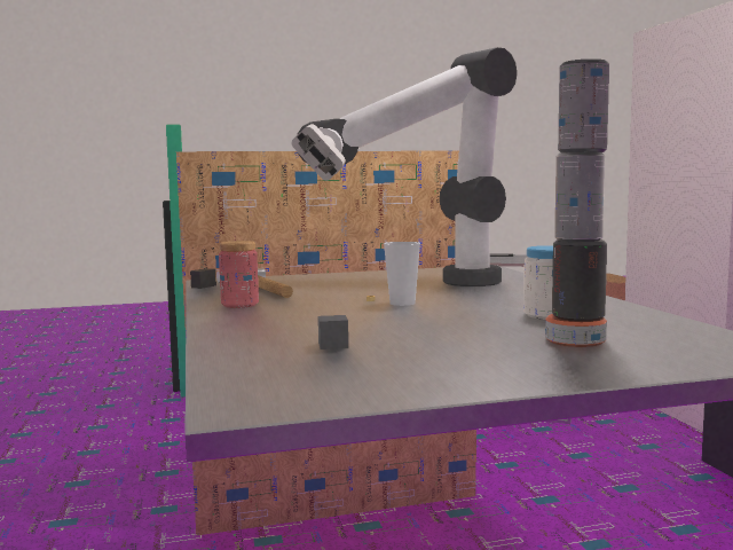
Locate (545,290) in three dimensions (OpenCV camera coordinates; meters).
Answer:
(0.294, 0.025, 1.164)

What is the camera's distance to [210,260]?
1.886 m

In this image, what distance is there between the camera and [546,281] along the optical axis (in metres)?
1.161

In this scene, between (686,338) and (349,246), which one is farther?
(349,246)

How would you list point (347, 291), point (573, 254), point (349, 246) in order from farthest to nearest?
point (349, 246)
point (347, 291)
point (573, 254)

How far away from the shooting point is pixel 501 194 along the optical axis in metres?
1.551

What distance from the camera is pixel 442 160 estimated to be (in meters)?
2.002

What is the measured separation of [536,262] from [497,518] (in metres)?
1.112

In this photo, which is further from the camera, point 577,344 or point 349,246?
point 349,246

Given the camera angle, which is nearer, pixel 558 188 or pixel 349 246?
pixel 558 188

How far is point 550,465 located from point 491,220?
3.851 ft

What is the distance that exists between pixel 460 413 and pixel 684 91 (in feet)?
7.676

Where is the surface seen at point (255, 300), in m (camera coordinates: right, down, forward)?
(-0.207, 0.048, 1.350)

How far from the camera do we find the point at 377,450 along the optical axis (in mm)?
2067

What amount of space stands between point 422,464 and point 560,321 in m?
1.223

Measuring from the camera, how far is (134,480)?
2.344 meters

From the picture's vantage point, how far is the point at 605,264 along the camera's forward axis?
3.234 feet

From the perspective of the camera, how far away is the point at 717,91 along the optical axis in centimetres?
247.7

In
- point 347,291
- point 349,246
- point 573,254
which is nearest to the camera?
point 573,254

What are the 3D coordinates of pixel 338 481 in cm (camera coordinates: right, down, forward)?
(-8.0, 59.0, 205.0)

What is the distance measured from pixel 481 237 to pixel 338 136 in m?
0.377

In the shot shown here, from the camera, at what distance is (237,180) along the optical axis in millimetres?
1876

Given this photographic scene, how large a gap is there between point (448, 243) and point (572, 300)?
106.4cm
